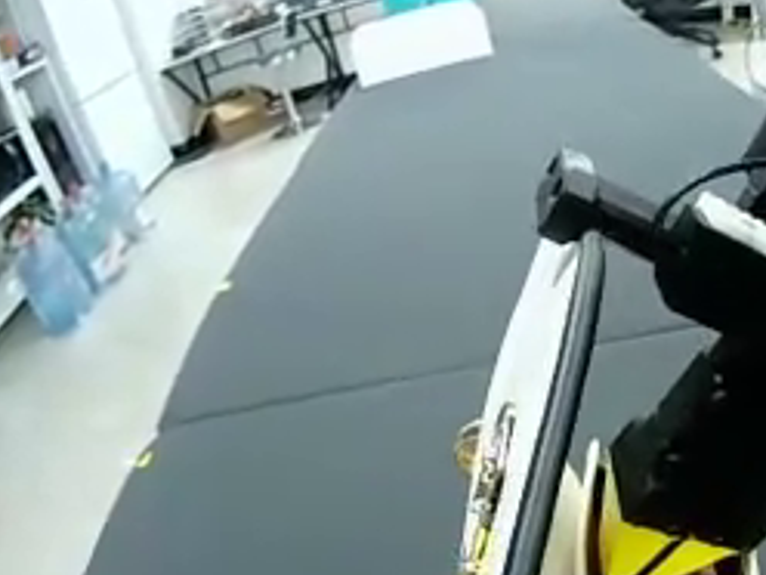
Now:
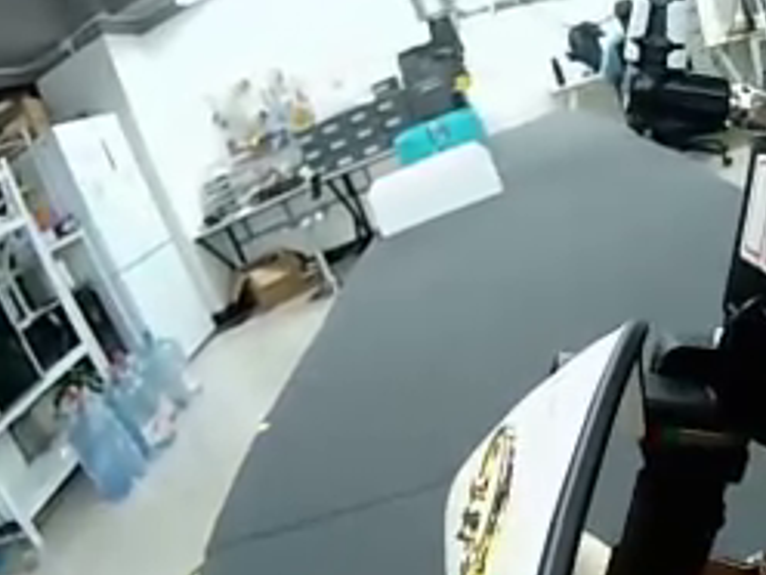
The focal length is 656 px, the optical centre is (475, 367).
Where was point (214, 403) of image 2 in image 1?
[168, 241]
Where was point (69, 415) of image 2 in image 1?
[19, 249]
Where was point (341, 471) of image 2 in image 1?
[309, 345]
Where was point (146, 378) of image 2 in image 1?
[100, 212]
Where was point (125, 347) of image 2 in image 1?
[80, 179]
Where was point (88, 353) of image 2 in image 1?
[42, 185]
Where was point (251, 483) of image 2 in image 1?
[211, 350]
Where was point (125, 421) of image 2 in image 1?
[75, 256]
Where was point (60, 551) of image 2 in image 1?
[2, 390]
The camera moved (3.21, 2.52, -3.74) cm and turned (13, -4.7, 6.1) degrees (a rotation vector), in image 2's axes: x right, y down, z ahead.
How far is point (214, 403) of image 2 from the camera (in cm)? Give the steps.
Same point in image 1: (168, 241)
Lens distortion: too large to triangulate
Depth ≈ 376.2 cm
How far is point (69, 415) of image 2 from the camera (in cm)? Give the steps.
Same point in image 1: (19, 249)
Lens distortion: too large to triangulate
Depth ≈ 302.5 cm
